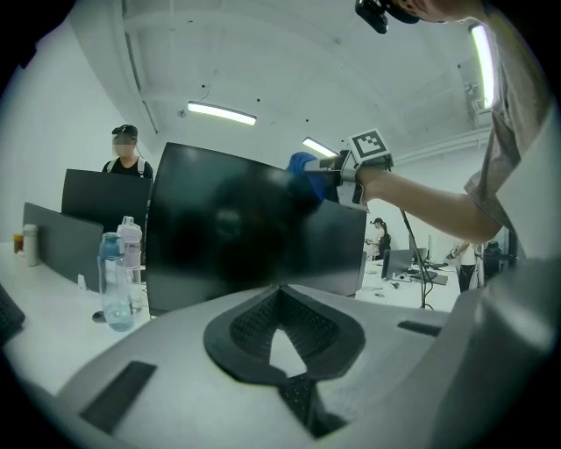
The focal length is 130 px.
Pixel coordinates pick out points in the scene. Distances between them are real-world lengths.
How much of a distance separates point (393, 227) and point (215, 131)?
4958 millimetres

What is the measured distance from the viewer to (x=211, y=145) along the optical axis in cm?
295.7

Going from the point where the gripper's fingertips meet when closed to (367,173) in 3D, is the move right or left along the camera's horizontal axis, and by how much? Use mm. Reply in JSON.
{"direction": "right", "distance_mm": 166}

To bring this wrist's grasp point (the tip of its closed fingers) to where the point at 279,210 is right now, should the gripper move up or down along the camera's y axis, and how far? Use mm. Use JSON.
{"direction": "up", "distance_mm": 78}

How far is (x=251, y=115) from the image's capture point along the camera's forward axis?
6.062ft

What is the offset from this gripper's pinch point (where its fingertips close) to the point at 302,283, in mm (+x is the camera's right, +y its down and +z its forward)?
(51, 106, 212)

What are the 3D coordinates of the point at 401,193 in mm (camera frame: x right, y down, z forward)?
(234, -56, 201)

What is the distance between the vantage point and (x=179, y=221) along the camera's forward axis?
0.694 feet

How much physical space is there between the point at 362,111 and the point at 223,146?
333.8cm

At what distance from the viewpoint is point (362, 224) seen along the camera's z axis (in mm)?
420

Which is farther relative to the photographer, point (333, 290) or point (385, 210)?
point (385, 210)

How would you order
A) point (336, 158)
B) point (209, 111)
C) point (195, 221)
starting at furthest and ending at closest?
point (209, 111)
point (336, 158)
point (195, 221)

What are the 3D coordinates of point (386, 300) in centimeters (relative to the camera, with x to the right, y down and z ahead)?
(58.1, 43.1, 54.8)

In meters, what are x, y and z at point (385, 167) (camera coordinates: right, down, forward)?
(0.211, -0.109, 0.214)

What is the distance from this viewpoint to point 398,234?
2.494m

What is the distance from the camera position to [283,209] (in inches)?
11.68

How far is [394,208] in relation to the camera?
2.634m

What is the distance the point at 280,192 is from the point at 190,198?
7.28 inches

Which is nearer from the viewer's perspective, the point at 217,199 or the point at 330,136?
the point at 217,199

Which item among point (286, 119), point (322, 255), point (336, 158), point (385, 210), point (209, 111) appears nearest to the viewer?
point (336, 158)

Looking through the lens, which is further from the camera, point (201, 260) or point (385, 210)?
point (385, 210)

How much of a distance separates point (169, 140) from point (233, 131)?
5.722 feet

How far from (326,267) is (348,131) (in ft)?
11.257

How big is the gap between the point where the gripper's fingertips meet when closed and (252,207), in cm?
19.1

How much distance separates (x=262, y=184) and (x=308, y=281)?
0.881 feet

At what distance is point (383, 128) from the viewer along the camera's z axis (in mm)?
2110

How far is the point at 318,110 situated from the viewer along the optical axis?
2135 millimetres
